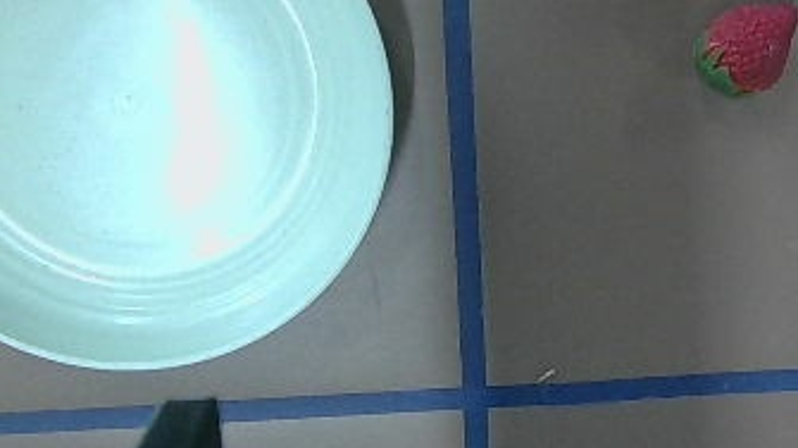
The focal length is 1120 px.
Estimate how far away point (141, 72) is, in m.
0.413
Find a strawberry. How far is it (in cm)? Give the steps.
Pixel: (746, 46)
Edges: (699, 48), (789, 48)
Size in the image = 789 − 699 = 90 px
Physical size ≈ 3.1 cm
Depth = focal length × physical size / size in the image = 1120 × 3.1 / 90 = 38.6 cm
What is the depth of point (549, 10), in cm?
41.5
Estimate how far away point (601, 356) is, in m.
0.455
